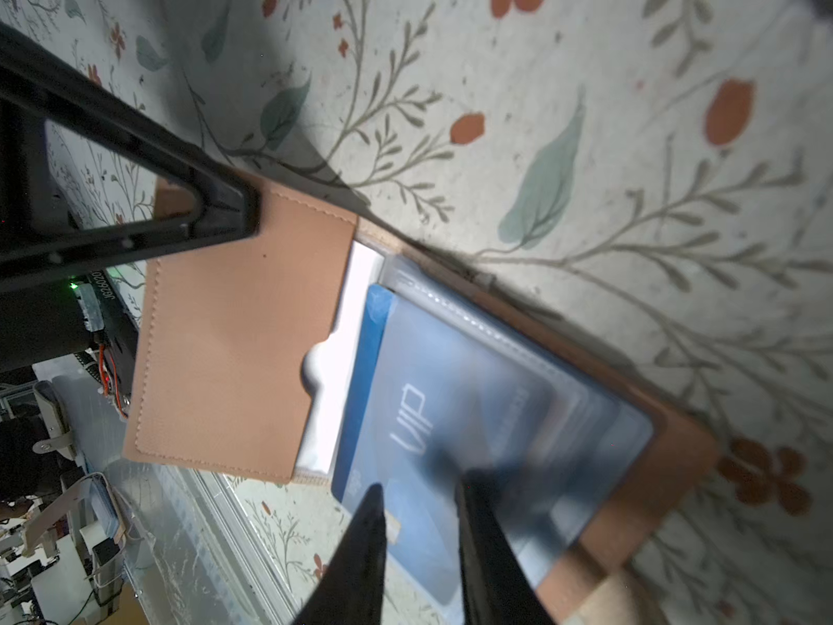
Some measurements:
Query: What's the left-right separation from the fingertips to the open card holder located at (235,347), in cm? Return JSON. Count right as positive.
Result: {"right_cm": -6.3}
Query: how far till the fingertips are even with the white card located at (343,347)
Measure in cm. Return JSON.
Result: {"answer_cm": 4.2}
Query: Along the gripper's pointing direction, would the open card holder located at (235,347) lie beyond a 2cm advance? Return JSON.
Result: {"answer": true}
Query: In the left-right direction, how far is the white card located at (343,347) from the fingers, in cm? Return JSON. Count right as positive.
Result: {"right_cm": -2.7}
